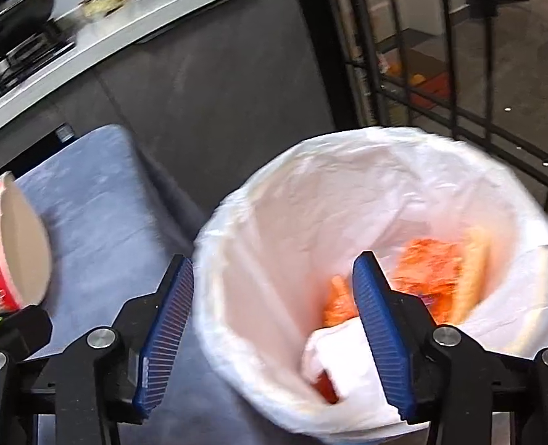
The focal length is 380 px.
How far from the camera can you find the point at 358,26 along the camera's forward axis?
2.438ft

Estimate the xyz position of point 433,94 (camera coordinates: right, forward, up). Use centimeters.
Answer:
(33.6, 71.9, 25.9)

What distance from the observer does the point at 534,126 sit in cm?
52.3

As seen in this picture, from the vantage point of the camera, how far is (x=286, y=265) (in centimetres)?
36.7

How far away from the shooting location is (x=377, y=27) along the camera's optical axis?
0.73 metres

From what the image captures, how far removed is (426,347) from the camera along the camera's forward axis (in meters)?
0.08

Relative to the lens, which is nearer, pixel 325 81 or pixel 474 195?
pixel 474 195

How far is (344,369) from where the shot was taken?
26.8 cm

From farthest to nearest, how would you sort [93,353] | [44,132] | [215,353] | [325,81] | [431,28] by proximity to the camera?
1. [325,81]
2. [44,132]
3. [431,28]
4. [215,353]
5. [93,353]

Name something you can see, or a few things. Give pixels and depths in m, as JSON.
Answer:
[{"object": "white bag", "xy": [368, 174], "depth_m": 0.353}, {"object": "blue-grey table", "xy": [97, 186], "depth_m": 0.407}]

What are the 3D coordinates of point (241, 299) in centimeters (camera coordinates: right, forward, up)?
(-2.4, 28.1, -5.8)

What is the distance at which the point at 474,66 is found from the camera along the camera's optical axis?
1.866 ft

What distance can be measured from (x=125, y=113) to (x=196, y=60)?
0.20 m

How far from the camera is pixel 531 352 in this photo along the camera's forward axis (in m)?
0.18

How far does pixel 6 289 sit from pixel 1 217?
2.57 inches

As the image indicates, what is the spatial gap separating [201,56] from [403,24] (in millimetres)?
451

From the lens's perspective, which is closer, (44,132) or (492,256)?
(492,256)

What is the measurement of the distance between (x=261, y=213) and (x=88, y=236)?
6.97 inches
